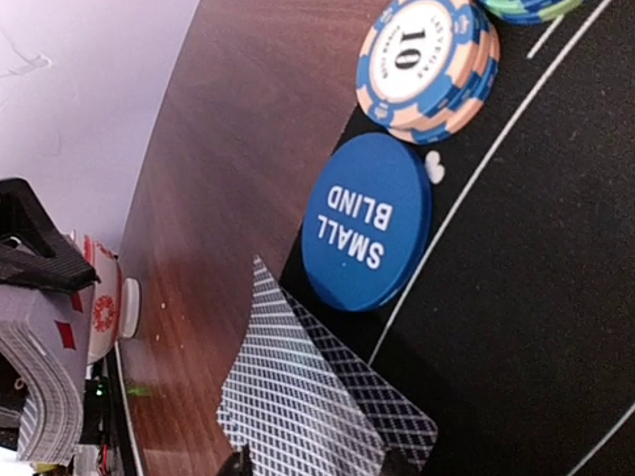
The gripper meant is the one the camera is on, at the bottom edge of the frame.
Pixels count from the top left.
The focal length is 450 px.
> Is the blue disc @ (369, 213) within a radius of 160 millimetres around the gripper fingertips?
yep
